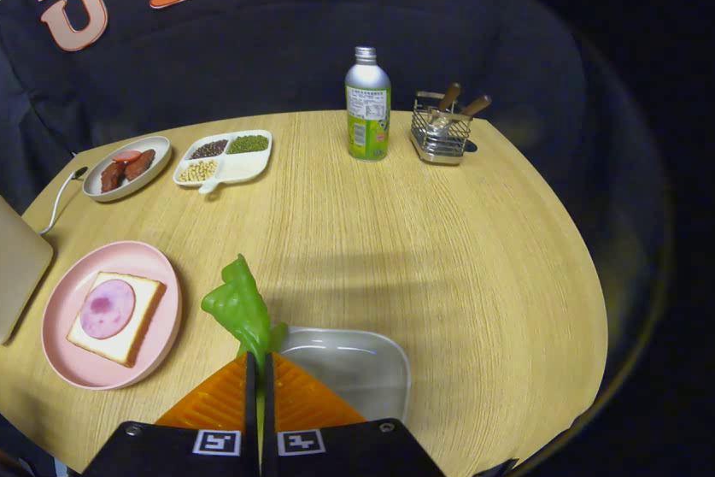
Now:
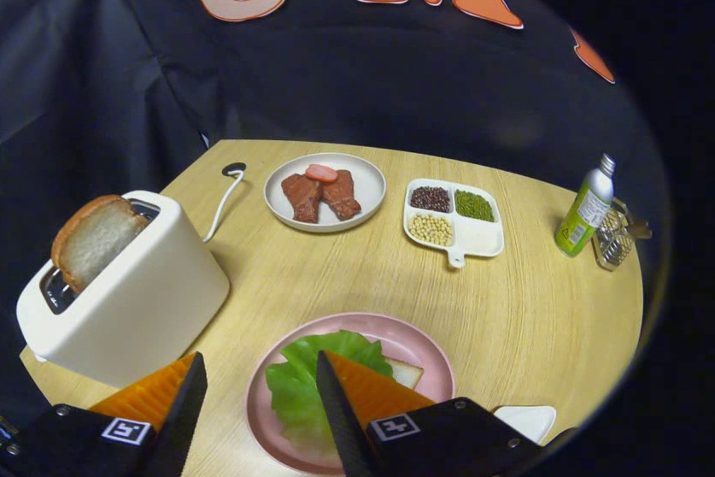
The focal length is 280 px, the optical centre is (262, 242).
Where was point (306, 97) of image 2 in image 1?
[137, 99]
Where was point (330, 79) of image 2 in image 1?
[149, 78]
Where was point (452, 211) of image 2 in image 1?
[222, 153]
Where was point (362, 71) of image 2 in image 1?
[170, 64]
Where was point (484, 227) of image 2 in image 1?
[250, 157]
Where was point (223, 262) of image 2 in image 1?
[53, 238]
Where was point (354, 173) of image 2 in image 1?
[156, 149]
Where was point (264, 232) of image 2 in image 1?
[84, 210]
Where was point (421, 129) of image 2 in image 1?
[230, 99]
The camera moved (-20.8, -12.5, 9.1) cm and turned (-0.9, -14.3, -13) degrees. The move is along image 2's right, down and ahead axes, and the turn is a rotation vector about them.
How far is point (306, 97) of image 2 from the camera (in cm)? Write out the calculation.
In image 1: (137, 99)
Lens distortion: too large to triangulate
Depth by eye ≈ 69.2 cm
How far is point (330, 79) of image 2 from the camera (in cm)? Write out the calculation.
In image 1: (149, 78)
Lens distortion: too large to triangulate
Depth by eye ≈ 58.8 cm
